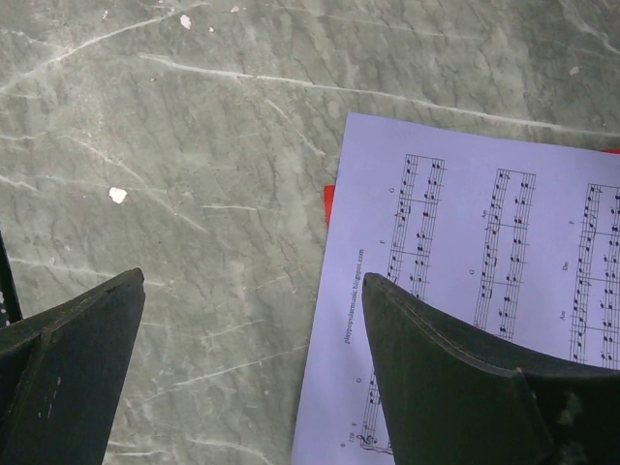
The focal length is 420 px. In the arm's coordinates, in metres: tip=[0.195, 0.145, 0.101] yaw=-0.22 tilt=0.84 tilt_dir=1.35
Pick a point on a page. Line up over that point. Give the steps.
Page: pixel (513, 228)
Spot straight below the gripper: (257, 258)
Gap right in the picture ~ 0.147 m
Gap up in the picture ~ 0.018 m
Picture right, in the arm's axes = (cos(yaw), sin(yaw)) = (cos(-0.22), sin(-0.22)) = (0.976, -0.218)
Picture up, in the arm's axes = (-sin(yaw), cos(yaw)) = (0.218, 0.976)
Move = gap right * picture right + gap up * picture up = 0.147 * (0.976, -0.218) + 0.018 * (0.218, 0.976) = (0.147, -0.014) m
Goal = tip + move = (0.195, 0.145) + (0.147, -0.014) = (0.342, 0.131) m
Length of the move = sqrt(0.147**2 + (-0.014)**2) = 0.148 m
Lined up already (within 0.02 m)? 0.148 >= 0.02, so no
